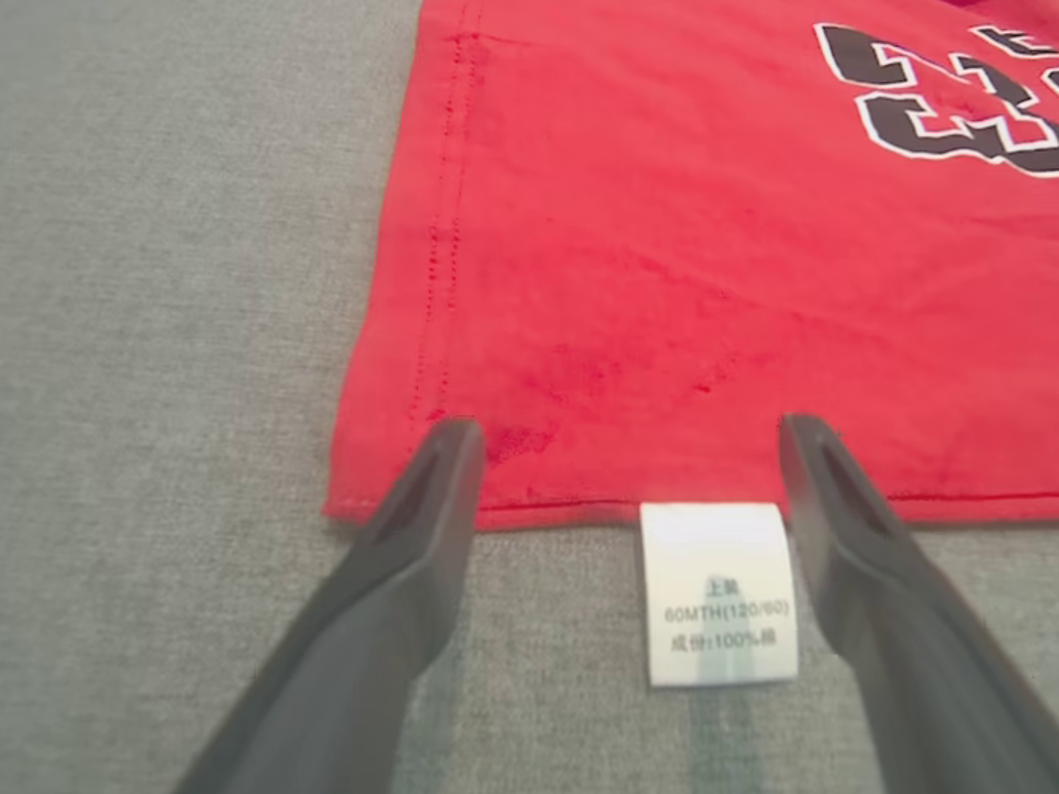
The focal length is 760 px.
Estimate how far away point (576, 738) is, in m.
0.119
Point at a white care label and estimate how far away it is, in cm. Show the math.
Pixel: (721, 606)
Endpoints: (716, 504), (725, 683)
Span in pixels = √((725 - 716)² + (683 - 504)²) = 179 px
Real span ≈ 3.0 cm
Distance = focal length · real span / span in pixels = 760 · 3.0 / 179 = 12.7 cm
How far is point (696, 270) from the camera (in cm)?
18.2
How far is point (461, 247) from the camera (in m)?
0.175
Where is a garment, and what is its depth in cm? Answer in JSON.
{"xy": [923, 205], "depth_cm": 21.4}
